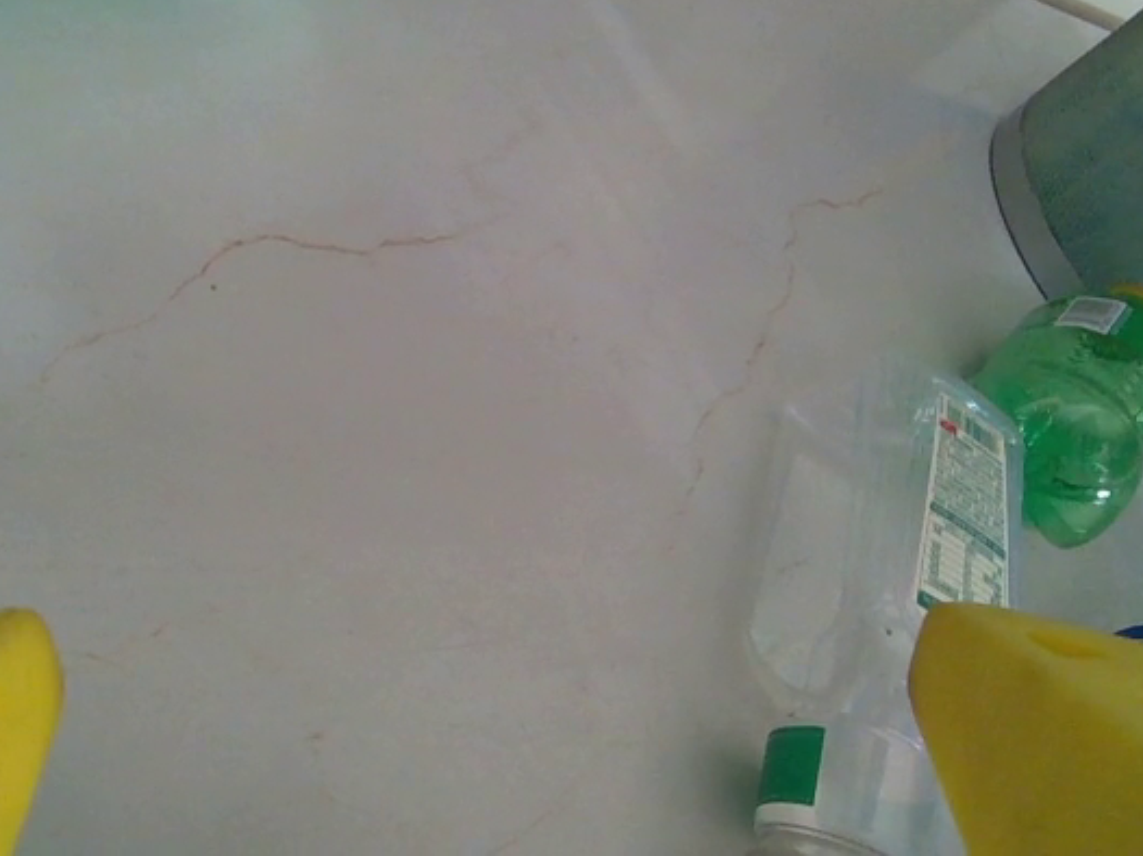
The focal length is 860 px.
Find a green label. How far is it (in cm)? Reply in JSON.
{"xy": [798, 746], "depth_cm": 20.8}
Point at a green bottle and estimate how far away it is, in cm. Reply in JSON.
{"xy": [1072, 376], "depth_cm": 29.2}
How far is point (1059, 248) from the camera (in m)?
0.407
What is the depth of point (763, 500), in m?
0.277
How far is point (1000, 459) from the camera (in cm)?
24.2
